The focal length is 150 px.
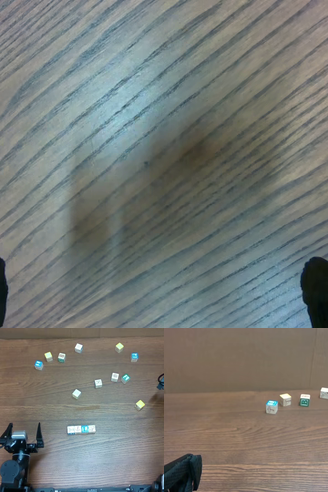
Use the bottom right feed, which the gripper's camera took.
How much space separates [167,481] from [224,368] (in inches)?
23.61

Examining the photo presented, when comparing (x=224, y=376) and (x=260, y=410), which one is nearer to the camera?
(x=260, y=410)

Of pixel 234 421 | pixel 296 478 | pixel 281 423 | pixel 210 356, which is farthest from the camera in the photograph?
pixel 210 356

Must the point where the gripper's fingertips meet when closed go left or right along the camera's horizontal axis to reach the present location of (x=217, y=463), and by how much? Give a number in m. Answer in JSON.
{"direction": "left", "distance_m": 0.071}

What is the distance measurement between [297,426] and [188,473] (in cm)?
34.3

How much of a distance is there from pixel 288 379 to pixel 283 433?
0.992 feet

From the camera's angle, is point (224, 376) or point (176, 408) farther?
point (224, 376)

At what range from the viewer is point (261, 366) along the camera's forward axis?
593 mm

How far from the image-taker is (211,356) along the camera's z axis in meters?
0.624

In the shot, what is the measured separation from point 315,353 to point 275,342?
15.9 cm

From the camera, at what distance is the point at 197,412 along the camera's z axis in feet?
1.693

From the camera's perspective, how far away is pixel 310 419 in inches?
16.03

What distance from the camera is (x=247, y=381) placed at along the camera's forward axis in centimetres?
64.0

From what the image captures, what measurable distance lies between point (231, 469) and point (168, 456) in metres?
0.153

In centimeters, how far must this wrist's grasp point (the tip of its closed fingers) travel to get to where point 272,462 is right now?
21.9

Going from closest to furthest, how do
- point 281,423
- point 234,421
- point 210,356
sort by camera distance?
1. point 281,423
2. point 234,421
3. point 210,356

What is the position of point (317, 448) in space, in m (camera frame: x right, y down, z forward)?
(0.158, 0.087, 0.308)

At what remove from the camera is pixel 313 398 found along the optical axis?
0.511 meters

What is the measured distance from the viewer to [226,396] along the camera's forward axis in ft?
2.011

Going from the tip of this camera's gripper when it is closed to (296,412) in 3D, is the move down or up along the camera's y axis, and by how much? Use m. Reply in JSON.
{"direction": "up", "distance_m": 0.025}

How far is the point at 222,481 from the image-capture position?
10.96 inches

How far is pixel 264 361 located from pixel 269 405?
22.4 cm

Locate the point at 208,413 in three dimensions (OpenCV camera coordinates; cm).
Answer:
(-11.9, 1.1, 50.4)

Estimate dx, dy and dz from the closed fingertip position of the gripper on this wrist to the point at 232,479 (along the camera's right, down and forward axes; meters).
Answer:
(-0.038, 0.093, 0.184)

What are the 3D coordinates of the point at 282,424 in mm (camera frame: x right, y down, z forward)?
(102, 41, 400)

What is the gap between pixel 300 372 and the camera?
0.569 metres

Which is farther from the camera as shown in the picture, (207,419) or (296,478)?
(207,419)
